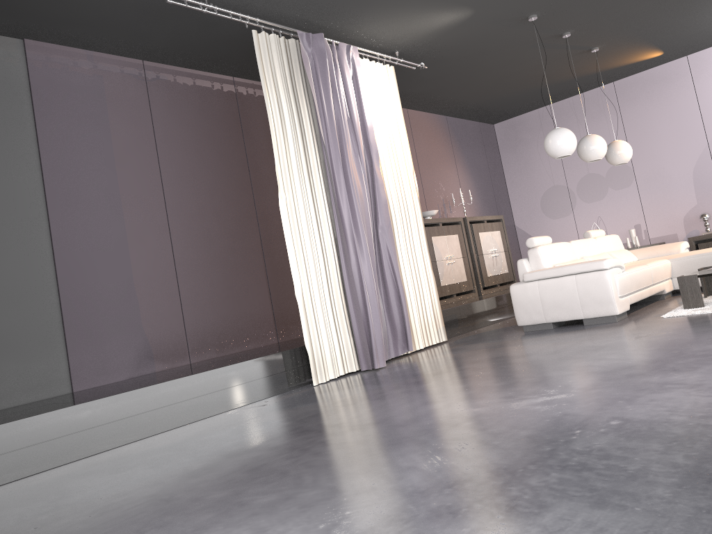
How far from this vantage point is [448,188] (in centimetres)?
890

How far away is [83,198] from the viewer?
15.8 feet

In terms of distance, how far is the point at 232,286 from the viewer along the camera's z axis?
570cm

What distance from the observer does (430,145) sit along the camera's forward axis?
8.75 metres

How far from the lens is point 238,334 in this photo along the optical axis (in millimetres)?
5646

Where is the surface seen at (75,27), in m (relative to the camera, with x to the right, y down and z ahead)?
(-2.14, -1.59, 4.69)

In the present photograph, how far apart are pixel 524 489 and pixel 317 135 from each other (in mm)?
3945

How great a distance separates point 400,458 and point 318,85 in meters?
3.61

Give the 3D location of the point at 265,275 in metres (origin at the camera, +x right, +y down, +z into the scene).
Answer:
(-0.88, 0.38, 6.03)

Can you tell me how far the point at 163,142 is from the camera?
17.9 ft

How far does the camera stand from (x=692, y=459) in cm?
173

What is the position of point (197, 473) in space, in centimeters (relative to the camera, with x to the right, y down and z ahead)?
(-68, 101, 262)

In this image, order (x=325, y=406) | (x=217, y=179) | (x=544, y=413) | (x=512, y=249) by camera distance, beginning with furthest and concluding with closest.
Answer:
(x=512, y=249) → (x=217, y=179) → (x=325, y=406) → (x=544, y=413)

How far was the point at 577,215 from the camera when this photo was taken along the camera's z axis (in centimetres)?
953

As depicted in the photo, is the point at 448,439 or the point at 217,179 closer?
the point at 448,439

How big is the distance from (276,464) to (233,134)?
4.13 meters

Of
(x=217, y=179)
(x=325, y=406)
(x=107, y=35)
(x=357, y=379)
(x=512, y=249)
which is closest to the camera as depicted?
(x=325, y=406)

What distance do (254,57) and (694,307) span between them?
4437mm

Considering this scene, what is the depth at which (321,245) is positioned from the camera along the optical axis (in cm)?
501

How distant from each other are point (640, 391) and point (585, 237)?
189 inches

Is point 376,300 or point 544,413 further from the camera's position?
point 376,300

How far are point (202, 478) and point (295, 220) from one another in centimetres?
257

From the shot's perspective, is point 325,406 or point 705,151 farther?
point 705,151
